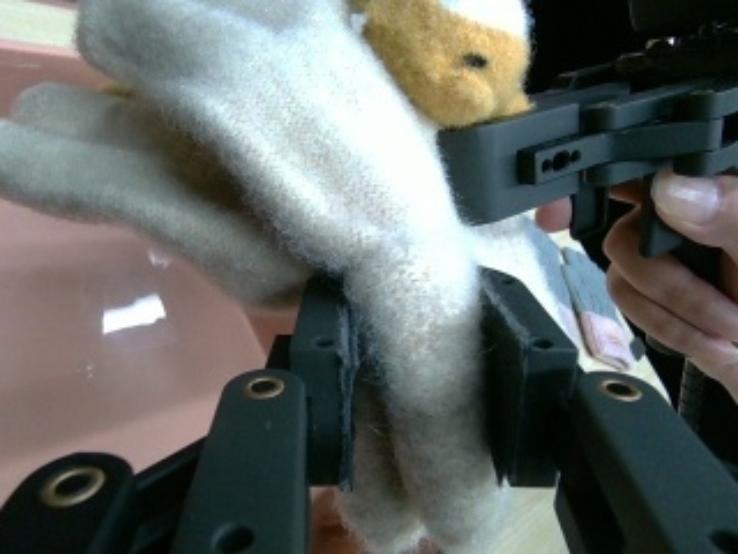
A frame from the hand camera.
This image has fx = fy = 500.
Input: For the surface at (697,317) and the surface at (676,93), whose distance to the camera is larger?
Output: the surface at (697,317)
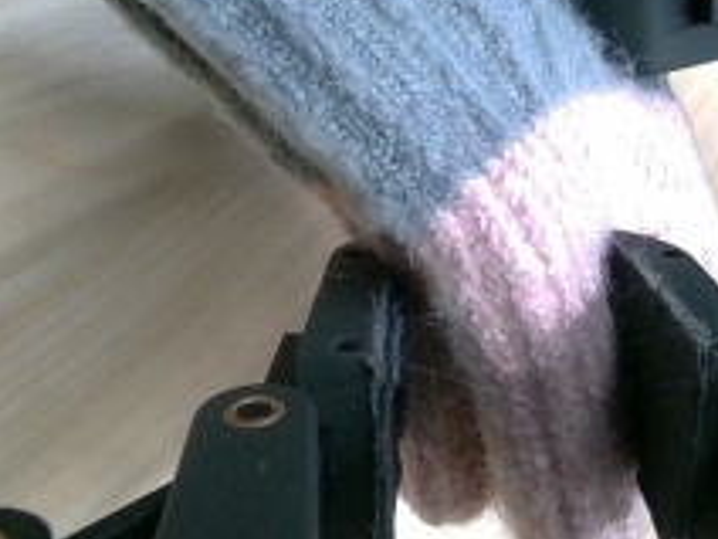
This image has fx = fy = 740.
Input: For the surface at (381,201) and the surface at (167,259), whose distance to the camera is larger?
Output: the surface at (167,259)
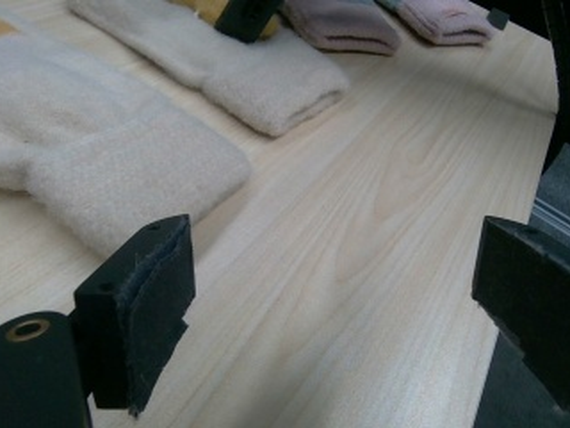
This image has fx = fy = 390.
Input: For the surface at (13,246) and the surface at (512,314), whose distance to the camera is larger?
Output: the surface at (13,246)
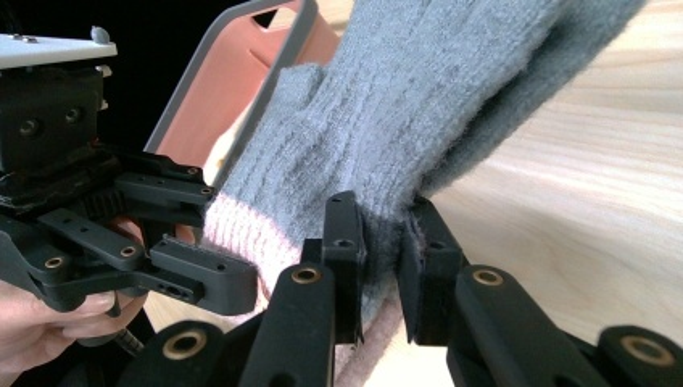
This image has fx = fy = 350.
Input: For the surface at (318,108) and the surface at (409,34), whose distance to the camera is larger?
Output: the surface at (318,108)
